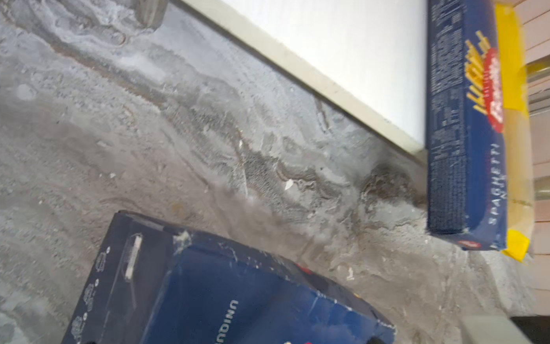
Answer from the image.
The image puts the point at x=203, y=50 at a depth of 0.239 m.
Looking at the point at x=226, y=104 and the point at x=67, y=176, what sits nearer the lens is the point at x=67, y=176.
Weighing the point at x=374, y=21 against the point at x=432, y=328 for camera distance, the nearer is the point at x=374, y=21.
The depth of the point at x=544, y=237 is 0.654 m.
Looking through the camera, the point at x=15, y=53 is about 0.154 m away.
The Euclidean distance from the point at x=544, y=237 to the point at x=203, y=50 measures 0.791 m.
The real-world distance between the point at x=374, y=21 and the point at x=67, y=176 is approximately 0.286 m.
